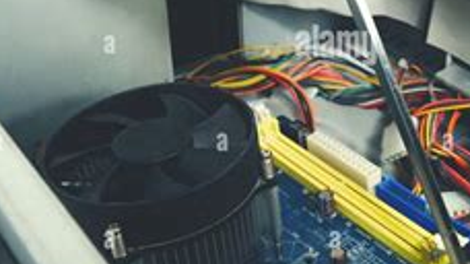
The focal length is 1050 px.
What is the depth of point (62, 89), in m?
0.467
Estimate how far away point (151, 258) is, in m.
0.367
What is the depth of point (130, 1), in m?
0.479
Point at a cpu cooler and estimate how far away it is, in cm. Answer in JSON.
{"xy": [168, 186], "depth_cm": 37.8}
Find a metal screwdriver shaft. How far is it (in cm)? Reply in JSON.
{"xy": [403, 122], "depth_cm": 37.0}
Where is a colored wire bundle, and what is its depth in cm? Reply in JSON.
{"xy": [367, 95], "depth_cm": 50.4}
